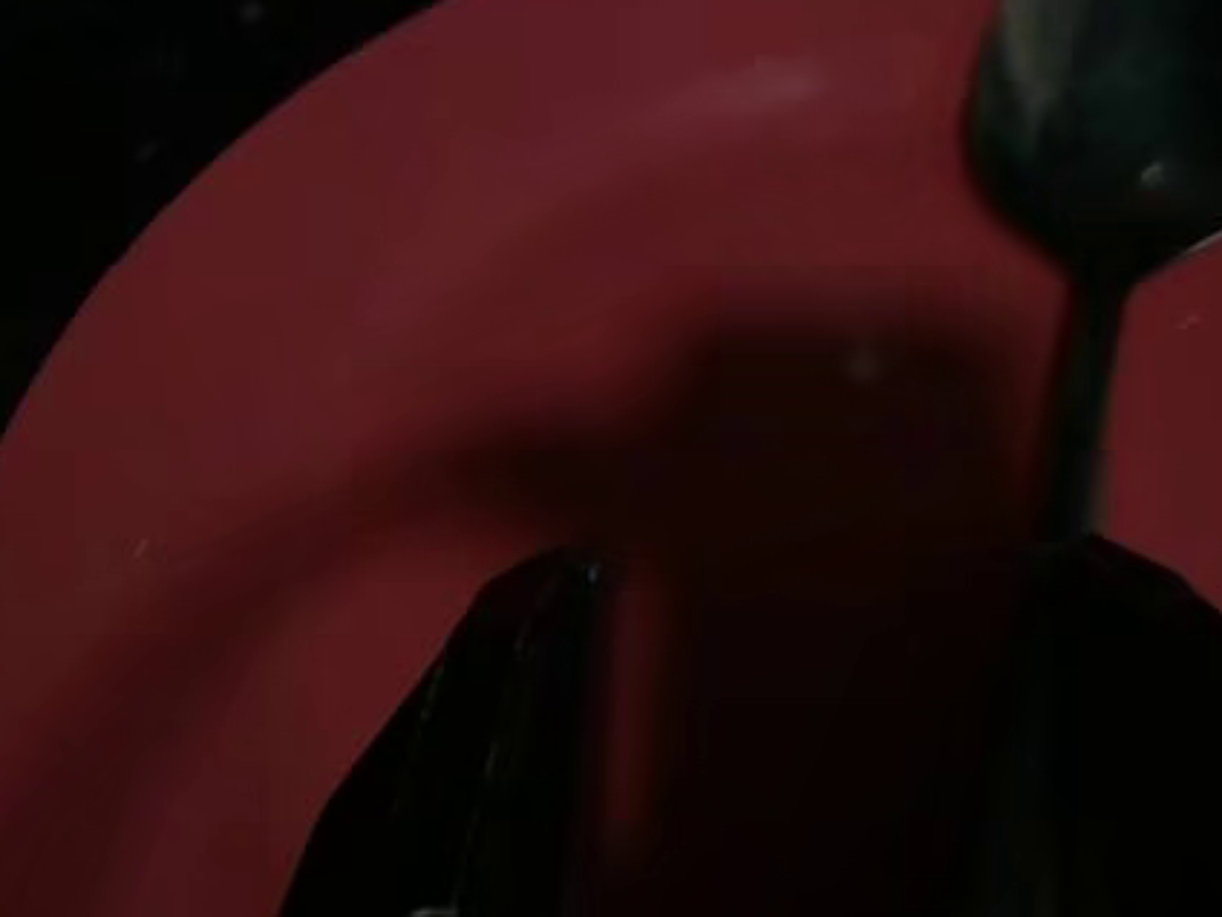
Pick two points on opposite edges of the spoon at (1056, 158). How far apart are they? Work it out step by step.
Actual size ~ 3.5 cm
Edge pixels: (971, 113), (1208, 238)
Size in the image = sqrt((1208 - 971)**2 + (238 - 113)**2) = 268 px
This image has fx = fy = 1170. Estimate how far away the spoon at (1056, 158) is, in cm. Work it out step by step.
Depth = focal length * actual size / size in the image = 1170 * 3.5 / 268 = 15.3 cm
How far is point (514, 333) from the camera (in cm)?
15.5
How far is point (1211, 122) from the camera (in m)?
0.141
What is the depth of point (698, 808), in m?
0.116
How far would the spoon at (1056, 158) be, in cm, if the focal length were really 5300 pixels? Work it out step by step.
Depth = focal length * actual size / size in the image = 5300 * 3.5 / 268 = 69.2 cm
